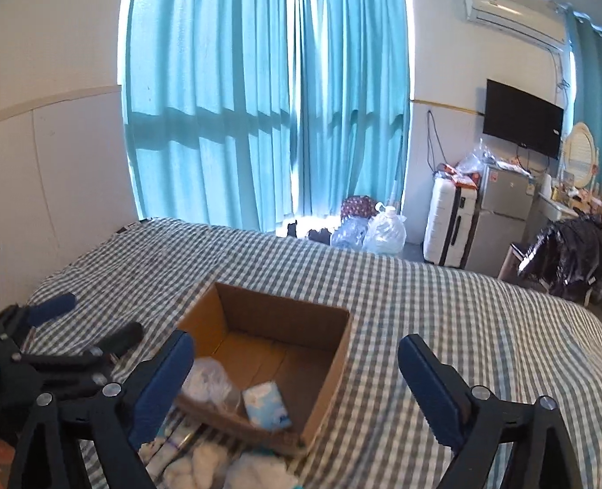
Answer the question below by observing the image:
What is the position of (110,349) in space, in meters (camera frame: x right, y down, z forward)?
(-0.118, 0.063, 0.129)

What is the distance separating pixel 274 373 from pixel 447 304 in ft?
1.122

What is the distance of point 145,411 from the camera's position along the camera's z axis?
0.201 ft

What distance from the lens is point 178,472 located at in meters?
0.225

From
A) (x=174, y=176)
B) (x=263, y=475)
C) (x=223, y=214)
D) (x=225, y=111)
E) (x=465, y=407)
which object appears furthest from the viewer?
(x=223, y=214)

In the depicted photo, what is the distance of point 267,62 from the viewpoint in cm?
153.4

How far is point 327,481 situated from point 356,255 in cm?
47.0

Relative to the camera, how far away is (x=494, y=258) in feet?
5.234

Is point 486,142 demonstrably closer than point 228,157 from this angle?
No

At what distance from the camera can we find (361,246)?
1788 millimetres

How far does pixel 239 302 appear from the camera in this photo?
42.0 cm

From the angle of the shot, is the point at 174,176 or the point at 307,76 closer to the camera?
the point at 174,176

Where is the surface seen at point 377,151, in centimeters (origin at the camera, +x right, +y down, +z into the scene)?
(64.3, -78.2, 213.4)

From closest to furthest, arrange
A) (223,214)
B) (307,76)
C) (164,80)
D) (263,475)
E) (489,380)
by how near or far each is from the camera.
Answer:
1. (263,475)
2. (489,380)
3. (164,80)
4. (223,214)
5. (307,76)

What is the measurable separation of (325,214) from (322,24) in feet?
5.764

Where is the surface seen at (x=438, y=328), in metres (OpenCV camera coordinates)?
(0.241, 0.144, 0.416)

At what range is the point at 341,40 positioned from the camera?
1768 mm

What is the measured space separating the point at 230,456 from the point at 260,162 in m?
1.687

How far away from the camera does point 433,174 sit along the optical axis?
1.917 meters

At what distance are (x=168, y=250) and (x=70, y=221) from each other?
346 mm

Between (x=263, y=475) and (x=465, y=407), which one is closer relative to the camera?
(x=465, y=407)

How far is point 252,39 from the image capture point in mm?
1291

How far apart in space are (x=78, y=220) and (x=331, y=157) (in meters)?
2.010
